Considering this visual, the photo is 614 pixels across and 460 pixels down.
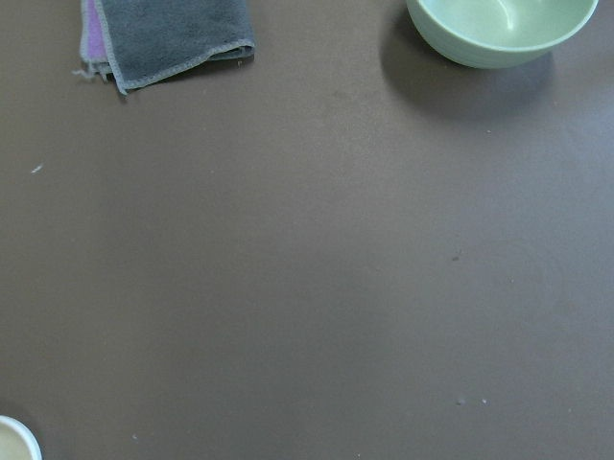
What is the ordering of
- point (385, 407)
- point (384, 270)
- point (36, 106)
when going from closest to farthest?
point (385, 407), point (384, 270), point (36, 106)

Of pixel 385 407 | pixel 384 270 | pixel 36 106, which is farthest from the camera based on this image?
pixel 36 106

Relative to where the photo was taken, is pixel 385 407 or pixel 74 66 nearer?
pixel 385 407

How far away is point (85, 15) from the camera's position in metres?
0.342

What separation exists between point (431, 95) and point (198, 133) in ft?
0.583

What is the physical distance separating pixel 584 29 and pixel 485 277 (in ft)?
0.732

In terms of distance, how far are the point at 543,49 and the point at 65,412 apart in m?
0.384

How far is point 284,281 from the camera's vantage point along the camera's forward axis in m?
0.303

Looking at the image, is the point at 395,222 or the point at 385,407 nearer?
the point at 385,407

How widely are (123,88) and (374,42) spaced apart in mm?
194

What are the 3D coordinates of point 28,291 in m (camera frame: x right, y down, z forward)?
(-0.188, 0.043, 0.298)

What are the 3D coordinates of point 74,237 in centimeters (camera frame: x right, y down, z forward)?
(-16.2, 0.6, 30.7)

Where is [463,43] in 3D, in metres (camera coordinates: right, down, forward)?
(0.102, -0.121, 0.290)

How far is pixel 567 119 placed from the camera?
0.334 metres

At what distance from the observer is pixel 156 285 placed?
300 mm

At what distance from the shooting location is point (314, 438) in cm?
28.0

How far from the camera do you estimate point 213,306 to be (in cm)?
29.8

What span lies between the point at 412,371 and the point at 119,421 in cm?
19.0

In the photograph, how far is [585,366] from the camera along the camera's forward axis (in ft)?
0.959

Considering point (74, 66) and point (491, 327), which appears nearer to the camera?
point (491, 327)

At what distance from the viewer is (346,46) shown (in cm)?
34.6

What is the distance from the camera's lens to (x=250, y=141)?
326 mm
